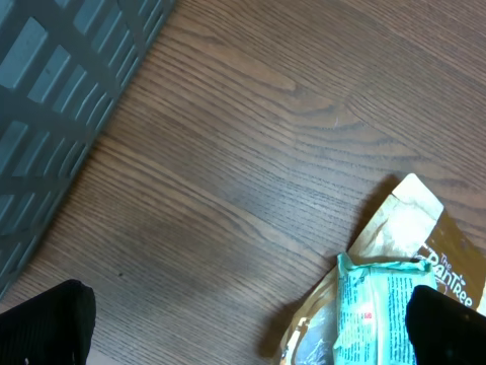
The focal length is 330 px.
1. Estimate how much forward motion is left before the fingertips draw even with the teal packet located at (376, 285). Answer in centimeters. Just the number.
12.0
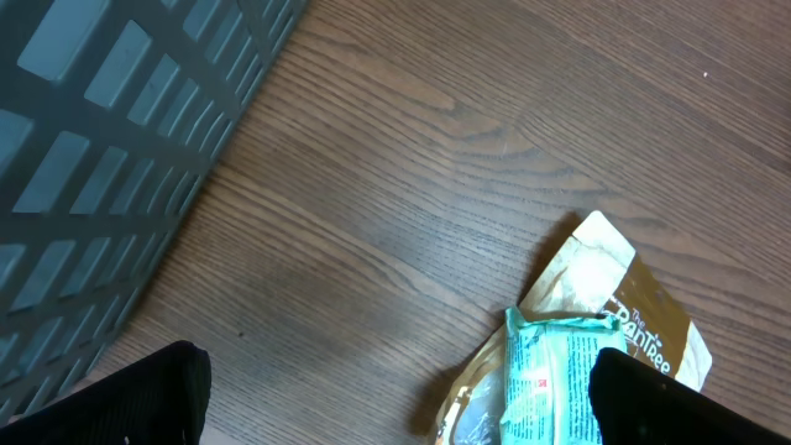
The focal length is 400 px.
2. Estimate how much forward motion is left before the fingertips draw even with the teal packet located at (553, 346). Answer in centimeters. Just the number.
12.0
